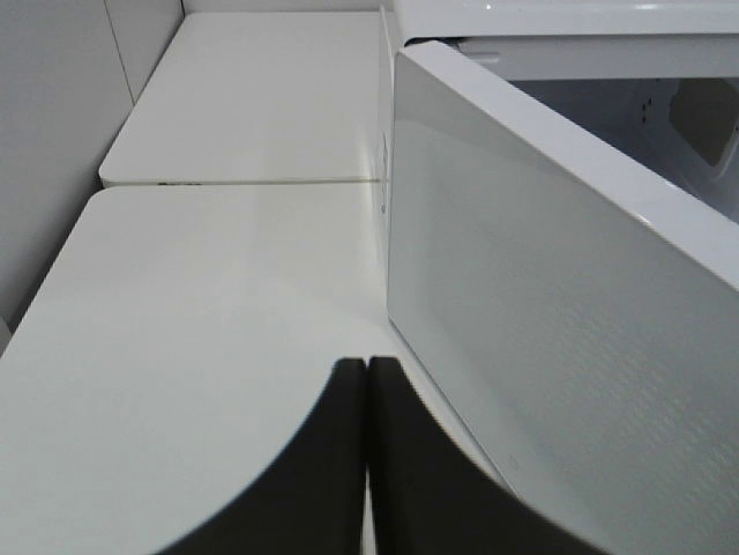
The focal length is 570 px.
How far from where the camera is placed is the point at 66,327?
51.4cm

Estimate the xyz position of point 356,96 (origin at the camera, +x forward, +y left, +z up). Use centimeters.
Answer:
(85.5, 1.7, 23.3)

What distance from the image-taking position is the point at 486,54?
351mm

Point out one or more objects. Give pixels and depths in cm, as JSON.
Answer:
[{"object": "open microwave door", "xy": [554, 313], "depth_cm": 28.2}]

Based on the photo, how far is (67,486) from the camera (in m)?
0.40

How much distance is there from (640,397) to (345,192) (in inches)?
18.16

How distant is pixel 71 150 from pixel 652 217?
2.155 ft

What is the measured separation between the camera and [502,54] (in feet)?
1.15

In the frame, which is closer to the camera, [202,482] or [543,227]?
[543,227]

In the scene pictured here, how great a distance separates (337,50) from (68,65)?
44.9 centimetres

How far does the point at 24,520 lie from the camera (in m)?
0.38

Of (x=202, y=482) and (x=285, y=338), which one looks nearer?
(x=202, y=482)

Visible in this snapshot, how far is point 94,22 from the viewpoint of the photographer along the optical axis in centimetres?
75.9

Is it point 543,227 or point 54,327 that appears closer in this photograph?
point 543,227

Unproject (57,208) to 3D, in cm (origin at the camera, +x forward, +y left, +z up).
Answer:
(64.1, 34.6, 4.9)

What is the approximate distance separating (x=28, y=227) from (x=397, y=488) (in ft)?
2.06

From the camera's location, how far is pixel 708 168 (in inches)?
21.22

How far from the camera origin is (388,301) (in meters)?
0.49
